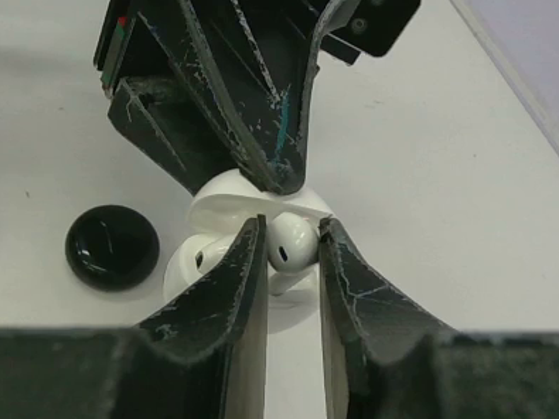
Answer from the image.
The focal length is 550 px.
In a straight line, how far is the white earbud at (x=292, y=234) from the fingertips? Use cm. 1.0 cm from the fingertips.
